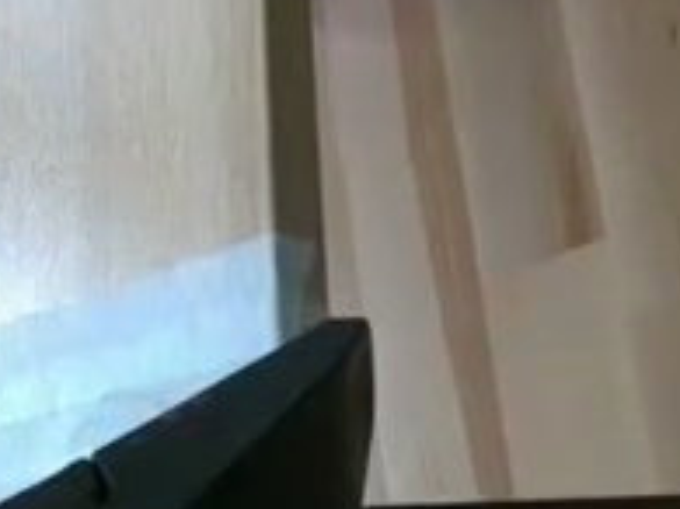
Figure out the depth difference between the spot at column 646, row 409 and the closer spot at column 162, row 482
I need it in metres.
=> approximately 0.212 m
Figure out the depth difference between the spot at column 448, row 190 and the closer spot at column 301, row 74
I need it in metres.
=> approximately 0.152 m
Figure out the depth difference between the spot at column 176, row 235 and the closer spot at column 336, row 427
I need it in metres.
=> approximately 0.099 m
What depth would a depth sensor at the camera report for the spot at column 113, row 57, in metres?
=> approximately 0.216 m
Compute the norm of the vector from the spot at column 113, row 57 to the spot at column 301, row 74. I need it in metres.
=> approximately 0.041 m
